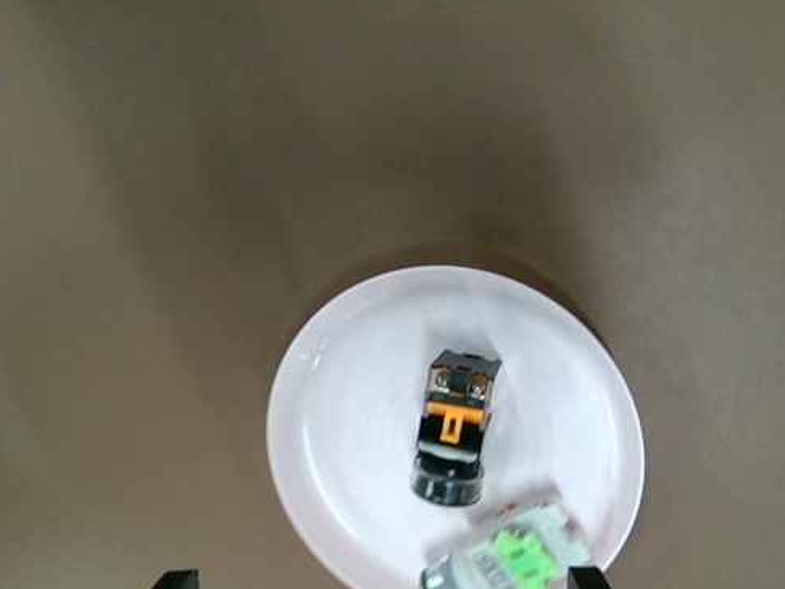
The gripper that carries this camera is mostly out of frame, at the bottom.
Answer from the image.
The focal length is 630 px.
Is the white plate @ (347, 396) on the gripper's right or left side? Left.
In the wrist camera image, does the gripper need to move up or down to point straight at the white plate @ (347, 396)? Up.
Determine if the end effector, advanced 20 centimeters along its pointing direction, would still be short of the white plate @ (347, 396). No.
